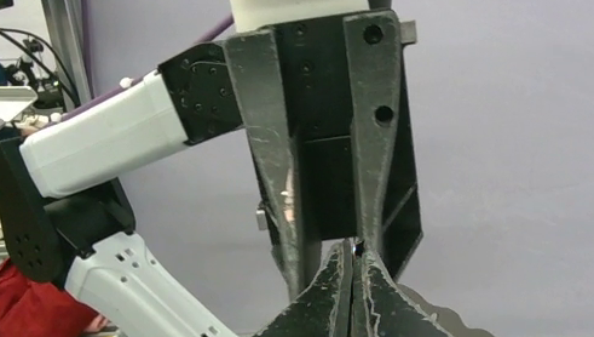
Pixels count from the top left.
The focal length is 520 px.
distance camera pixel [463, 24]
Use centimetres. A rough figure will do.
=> 64
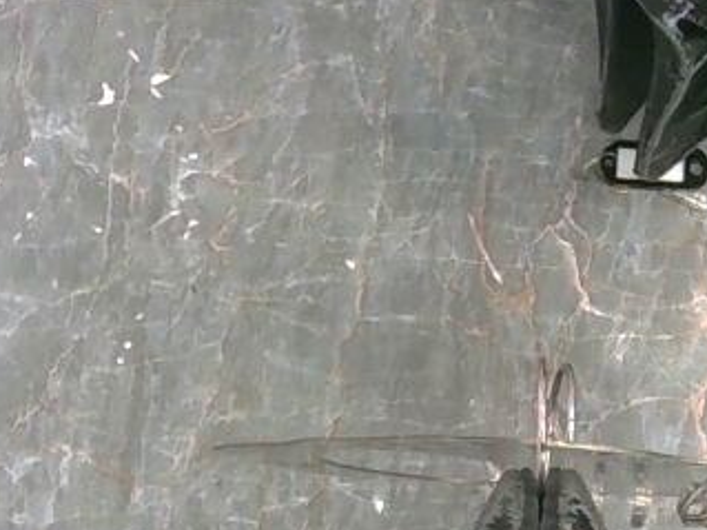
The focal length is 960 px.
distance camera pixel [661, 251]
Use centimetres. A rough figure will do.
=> 40
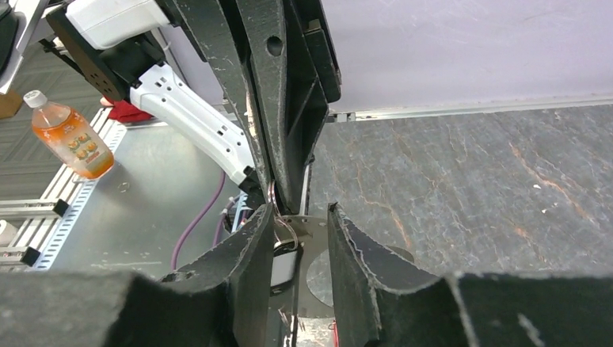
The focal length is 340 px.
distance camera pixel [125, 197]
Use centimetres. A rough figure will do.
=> 69
